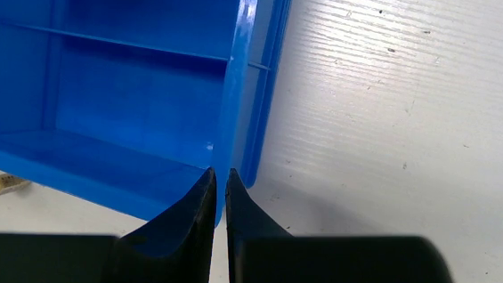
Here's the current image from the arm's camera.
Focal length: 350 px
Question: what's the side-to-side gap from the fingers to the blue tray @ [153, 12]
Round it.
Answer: 6cm left

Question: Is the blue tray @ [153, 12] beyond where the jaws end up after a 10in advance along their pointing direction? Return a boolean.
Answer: False

